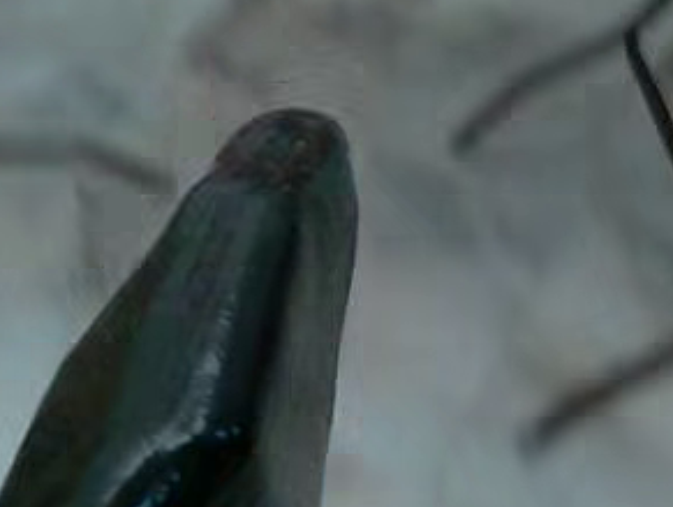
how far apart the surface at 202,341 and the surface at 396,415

0.837m

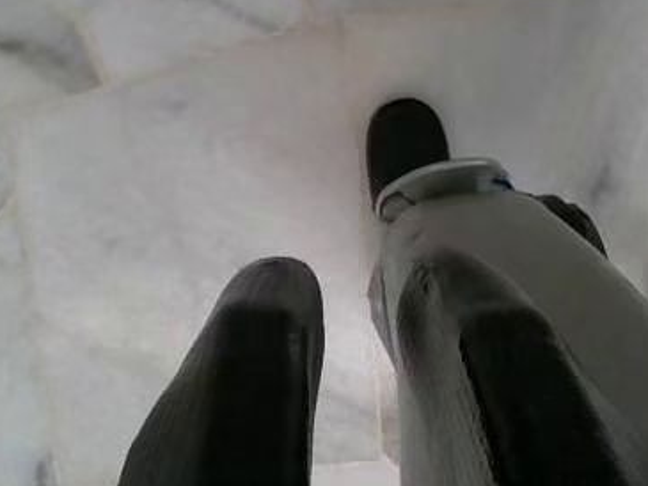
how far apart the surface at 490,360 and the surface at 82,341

0.658m

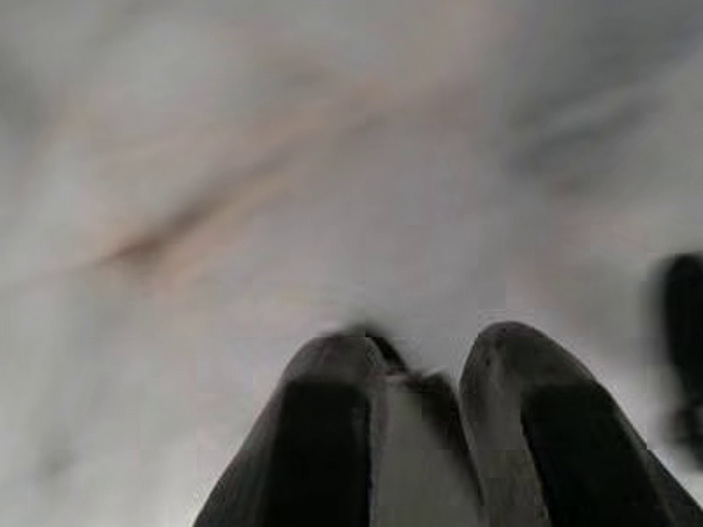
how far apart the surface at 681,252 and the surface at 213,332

0.430m

